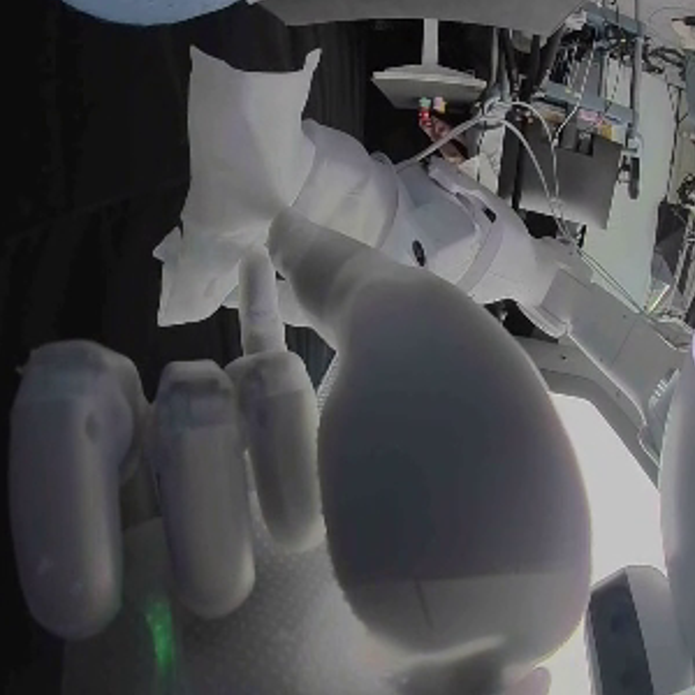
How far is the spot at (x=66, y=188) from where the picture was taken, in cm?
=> ~42 centimeters
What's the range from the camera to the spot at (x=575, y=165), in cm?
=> ~106 centimeters
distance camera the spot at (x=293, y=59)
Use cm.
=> ~117 centimeters
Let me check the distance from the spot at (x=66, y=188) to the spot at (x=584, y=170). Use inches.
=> ~69 inches
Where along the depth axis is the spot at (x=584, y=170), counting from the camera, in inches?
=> ~41 inches
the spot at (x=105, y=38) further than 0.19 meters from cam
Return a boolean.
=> true
